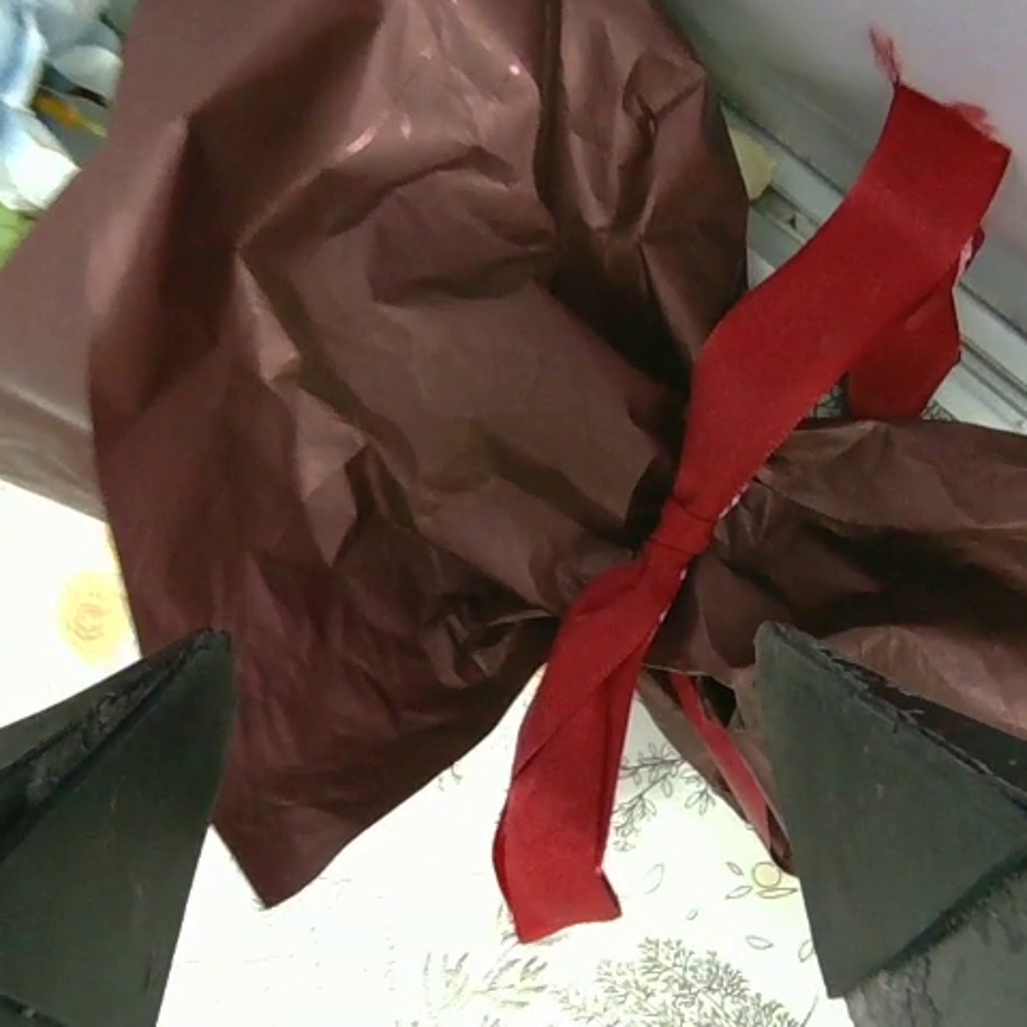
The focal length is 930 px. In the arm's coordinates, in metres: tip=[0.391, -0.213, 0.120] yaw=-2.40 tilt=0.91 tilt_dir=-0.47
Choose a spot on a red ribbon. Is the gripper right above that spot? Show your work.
Red ribbon: at (839, 309)
Going straight down, the gripper lands at: (576, 607)
Gap right in the image ≈ 0.049 m
Gap up in the image ≈ 0.056 m
Image right, in the arm's axes = (cos(yaw), sin(yaw)) = (cos(-2.40), sin(-2.40)) = (-0.737, -0.675)
Image up, in the arm's axes = (-sin(yaw), cos(yaw)) = (0.675, -0.737)
Move = gap right · image right + gap up · image up = 0.049 · (-0.737, -0.675) + 0.056 · (0.675, -0.737) = (0.002, -0.074) m
Goal = tip + move = (0.391, -0.213) + (0.002, -0.074) = (0.393, -0.287) m
Distance to move = √(0.002² + (-0.074)²) = 0.074 m
Lined up (within 0.02 m)? 0.074 ≥ 0.02, so no
